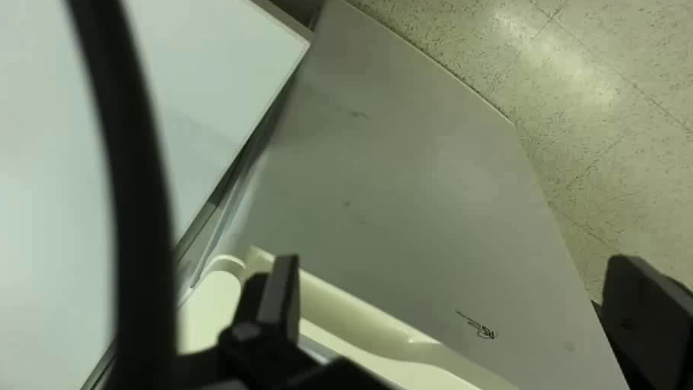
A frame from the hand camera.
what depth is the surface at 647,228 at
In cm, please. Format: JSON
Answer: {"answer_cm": 130.1}
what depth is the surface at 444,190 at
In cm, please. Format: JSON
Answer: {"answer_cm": 68.4}
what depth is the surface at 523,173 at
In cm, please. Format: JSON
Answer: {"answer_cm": 95.6}
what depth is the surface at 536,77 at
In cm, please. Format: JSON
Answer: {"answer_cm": 113.4}
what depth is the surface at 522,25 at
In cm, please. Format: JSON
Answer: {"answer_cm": 108.3}
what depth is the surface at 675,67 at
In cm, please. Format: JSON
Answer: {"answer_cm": 110.4}
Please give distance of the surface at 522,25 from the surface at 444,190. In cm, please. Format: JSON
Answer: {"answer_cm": 55.6}
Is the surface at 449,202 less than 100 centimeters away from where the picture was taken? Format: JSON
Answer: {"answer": true}
